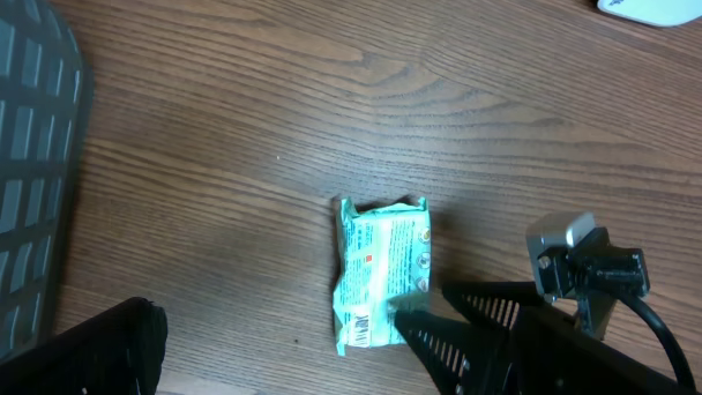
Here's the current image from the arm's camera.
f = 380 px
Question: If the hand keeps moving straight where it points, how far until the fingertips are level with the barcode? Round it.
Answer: 0.14 m

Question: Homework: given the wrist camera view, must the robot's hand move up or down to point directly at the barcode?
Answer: Down

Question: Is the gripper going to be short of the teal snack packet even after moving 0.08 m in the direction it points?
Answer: Yes

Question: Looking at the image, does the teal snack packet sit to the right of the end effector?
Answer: Yes

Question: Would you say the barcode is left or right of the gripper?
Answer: Right

